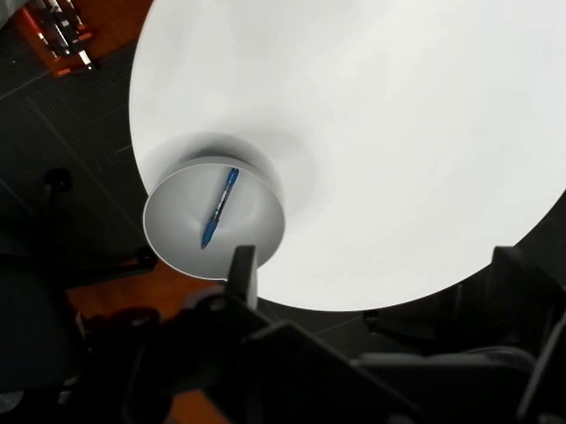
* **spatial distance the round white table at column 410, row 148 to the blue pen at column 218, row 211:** 26.7 cm.
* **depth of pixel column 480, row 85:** 52.5 cm.
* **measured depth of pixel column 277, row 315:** 169.3 cm.
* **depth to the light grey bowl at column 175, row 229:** 56.9 cm.
